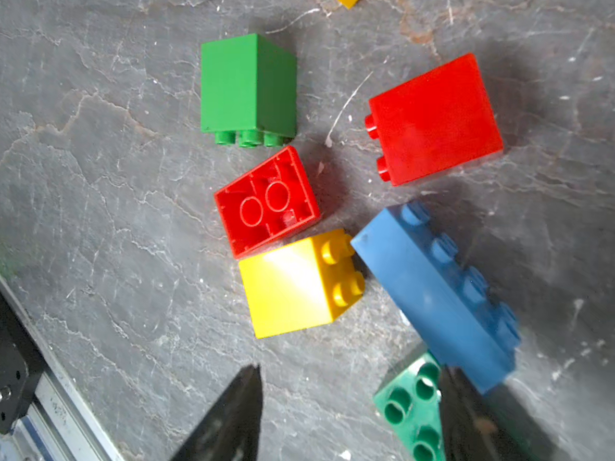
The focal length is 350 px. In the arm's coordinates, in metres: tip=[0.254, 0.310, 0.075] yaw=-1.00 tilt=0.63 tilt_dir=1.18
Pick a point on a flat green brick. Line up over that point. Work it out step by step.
Flat green brick: pixel (406, 402)
Going straight down, the gripper lands at: (413, 313)
Error right in the picture ≈ 0.002 m
Error up in the picture ≈ -0.025 m
Picture right, in the arm's axes = (cos(yaw), sin(yaw)) = (cos(-1.00), sin(-1.00)) = (0.540, -0.841)
Picture up, in the arm's axes = (-sin(yaw), cos(yaw)) = (0.841, 0.540)
Move = error right × picture right + error up × picture up = 0.002 × (0.540, -0.841) + (-0.025) × (0.841, 0.540) = (-0.020, -0.015) m
Goal = tip + move = (0.254, 0.310) + (-0.020, -0.015) = (0.234, 0.295) m
Length of the move = √((-0.020)² + (-0.015)²) = 0.025 m
Lined up already (within 0.02 m)? 0.025 ≥ 0.02, so no
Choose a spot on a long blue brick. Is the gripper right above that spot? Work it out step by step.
Long blue brick: pixel (437, 291)
Going straight down, the gripper lands at: (413, 313)
Error right in the picture ≈ 0.016 m
Error up in the picture ≈ 0.018 m
Picture right, in the arm's axes = (cos(yaw), sin(yaw)) = (cos(-1.00), sin(-1.00)) = (0.540, -0.841)
Picture up, in the arm's axes = (-sin(yaw), cos(yaw)) = (0.841, 0.540)
Move = error right × picture right + error up × picture up = 0.016 × (0.540, -0.841) + 0.018 × (0.841, 0.540) = (0.024, -0.004) m
Goal = tip + move = (0.254, 0.310) + (0.024, -0.004) = (0.278, 0.306) m
Length of the move = √(0.024² + (-0.004)²) = 0.024 m
Lined up (within 0.02 m)? 0.024 ≥ 0.02, so no
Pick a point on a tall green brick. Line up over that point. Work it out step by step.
Tall green brick: pixel (247, 87)
Going straight down, the gripper lands at: (413, 313)
Error right in the picture ≈ -0.064 m
Error up in the picture ≈ 0.091 m
Picture right, in the arm's axes = (cos(yaw), sin(yaw)) = (cos(-1.00), sin(-1.00)) = (0.540, -0.841)
Picture up, in the arm's axes = (-sin(yaw), cos(yaw)) = (0.841, 0.540)
Move = error right × picture right + error up × picture up = -0.064 × (0.540, -0.841) + 0.091 × (0.841, 0.540) = (0.042, 0.103) m
Goal = tip + move = (0.254, 0.310) + (0.042, 0.103) = (0.296, 0.413) m
Length of the move = √(0.042² + 0.103²) = 0.111 m
Lined up already (within 0.02 m)? 0.111 ≥ 0.02, so no
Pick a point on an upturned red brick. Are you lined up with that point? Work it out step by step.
Upturned red brick: pixel (265, 200)
Going straight down, the gripper lands at: (413, 313)
Error right in the picture ≈ -0.064 m
Error up in the picture ≈ 0.046 m
Picture right, in the arm's axes = (cos(yaw), sin(yaw)) = (cos(-1.00), sin(-1.00)) = (0.540, -0.841)
Picture up, in the arm's axes = (-sin(yaw), cos(yaw)) = (0.841, 0.540)
Move = error right × picture right + error up × picture up = -0.064 × (0.540, -0.841) + 0.046 × (0.841, 0.540) = (0.004, 0.079) m
Goal = tip + move = (0.254, 0.310) + (0.004, 0.079) = (0.258, 0.389) m
Length of the move = √(0.004² + 0.079²) = 0.079 m
Lined up (within 0.02 m)? 0.079 ≥ 0.02, so no
